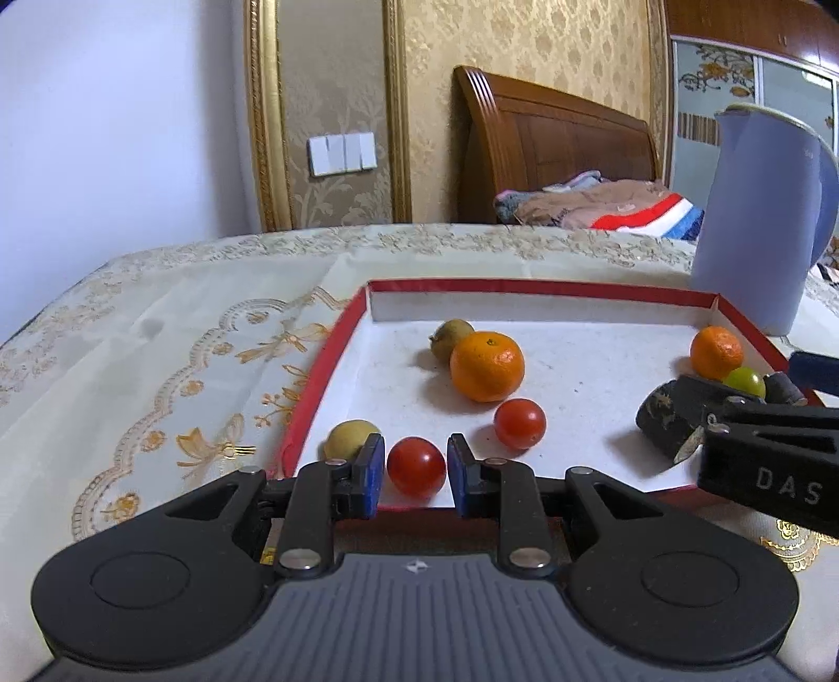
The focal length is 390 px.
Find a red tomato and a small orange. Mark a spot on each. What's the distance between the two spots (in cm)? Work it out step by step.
Red tomato: pixel (519, 422), depth ~ 19.0 cm
Small orange: pixel (487, 363), depth ~ 21.7 cm
Offset in the image plane ~ 3.1 cm
Depth offset = 21.7 - 19.0 = 2.7 cm
Total distance = sqrt(offset in the image plane**2 + depth offset**2) = sqrt(3.1**2 + 2.7**2) = 4.1 cm
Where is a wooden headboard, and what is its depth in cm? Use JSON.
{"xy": [534, 136], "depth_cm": 120.1}
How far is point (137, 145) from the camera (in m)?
0.59
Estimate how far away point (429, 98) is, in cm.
98.7
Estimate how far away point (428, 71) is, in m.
0.94
